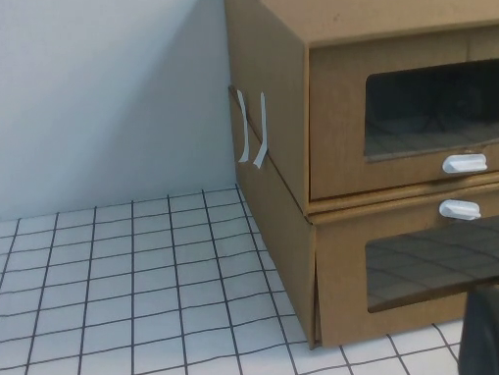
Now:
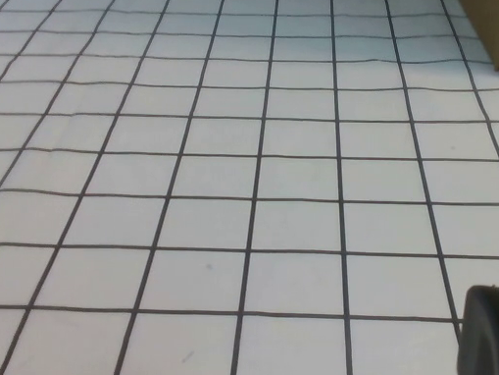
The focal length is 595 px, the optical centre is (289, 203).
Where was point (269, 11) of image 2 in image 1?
[126, 314]
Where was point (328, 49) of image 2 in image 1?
[180, 351]
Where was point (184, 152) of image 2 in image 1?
out of view
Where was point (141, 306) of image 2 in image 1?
out of view
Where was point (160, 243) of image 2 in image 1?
out of view
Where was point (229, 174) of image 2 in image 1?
out of view
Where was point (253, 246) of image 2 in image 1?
out of view
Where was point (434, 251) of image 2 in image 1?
out of view
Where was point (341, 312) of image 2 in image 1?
out of view
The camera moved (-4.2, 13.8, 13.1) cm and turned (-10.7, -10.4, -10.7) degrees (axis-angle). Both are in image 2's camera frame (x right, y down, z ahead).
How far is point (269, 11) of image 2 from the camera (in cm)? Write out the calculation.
Same point in image 1: (126, 314)
Lens distortion: small
With the camera's turn undone = (126, 314) rotated by (10.7, 10.4, 10.7) degrees = (232, 179)
Disparity in y = 179 - 11 = 168 px
Pixels from centre = 179 - 203 = -24 px
Depth = (focal length × move down - pixels from centre × move ahead) / disparity = (595 × 13.8 - (-24) × 13.1) / 168 = (8211 - (-314.4)) / 168 = 8525.4 / 168 = 50.7 cm
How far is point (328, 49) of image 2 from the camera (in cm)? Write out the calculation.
Same point in image 1: (180, 351)
Lens distortion: small
With the camera's turn undone = (180, 351) rotated by (10.7, 10.4, 10.7) degrees = (276, 224)
Disparity in y = 224 - 49 = 175 px
Pixels from centre = 224 - 203 = 21 px
Depth = (focal length × move down - pixels from centre × move ahead) / disparity = (595 × 13.8 - 21 × 13.1) / 175 = (8211 - 275.1) / 175 = 7935.9 / 175 = 45.3 cm
